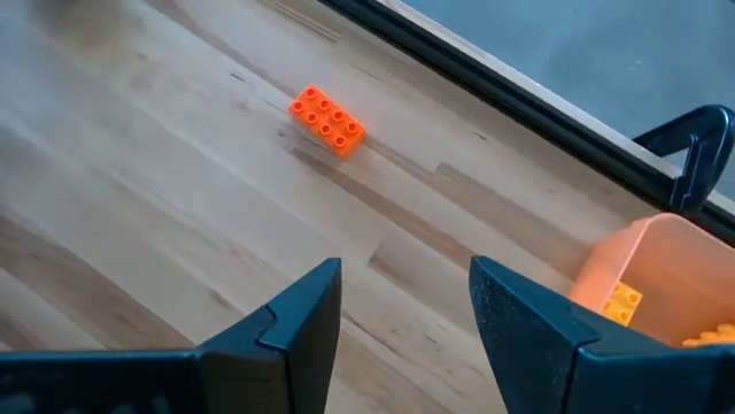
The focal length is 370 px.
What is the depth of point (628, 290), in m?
0.298
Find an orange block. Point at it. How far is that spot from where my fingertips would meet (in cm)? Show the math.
Where the fingertips would meet: at (410, 270), depth ≈ 10.9 cm
Orange block: at (317, 113), depth ≈ 32.1 cm
Forward = object depth − fingertip depth = 32.1 − 10.9 = 21.2 cm
Right of the fingertips ≈ -6.0 cm
Down from the fingertips ≈ -9.9 cm
Straight-line distance = √(forward² + right² + down²) = √(21.2² + (-6.0)² + (-9.9)²) = 24.2 cm
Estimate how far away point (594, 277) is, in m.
0.288
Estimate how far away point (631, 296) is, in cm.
29.7
